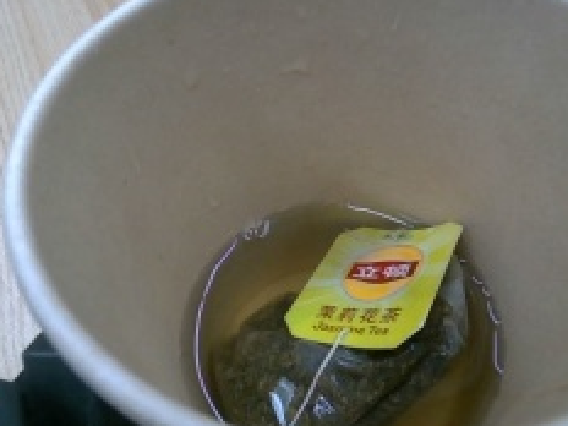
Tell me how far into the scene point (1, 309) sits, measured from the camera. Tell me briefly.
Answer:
Point (1, 309) appears at a camera distance of 14.0 centimeters.
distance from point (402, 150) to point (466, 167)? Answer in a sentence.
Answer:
The direct distance between point (402, 150) and point (466, 167) works out to 1.3 centimeters.
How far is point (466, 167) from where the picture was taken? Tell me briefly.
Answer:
The camera sees point (466, 167) at a depth of 9.8 centimeters.
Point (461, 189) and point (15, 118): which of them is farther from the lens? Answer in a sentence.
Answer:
In terms of distance to the camera, between point (461, 189) and point (15, 118) the larger belongs to point (15, 118).
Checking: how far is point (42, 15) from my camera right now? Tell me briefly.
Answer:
Point (42, 15) sits 22.5 centimeters from the camera.
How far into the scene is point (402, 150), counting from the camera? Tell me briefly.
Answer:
Measured from the camera, point (402, 150) is 10.5 centimeters away.
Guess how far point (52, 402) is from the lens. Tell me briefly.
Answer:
Point (52, 402) is at a depth of 6.8 centimeters.
